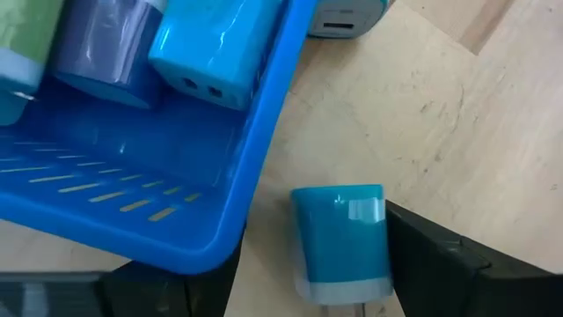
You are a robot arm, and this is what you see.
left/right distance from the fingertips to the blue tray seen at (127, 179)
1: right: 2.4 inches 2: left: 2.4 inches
2
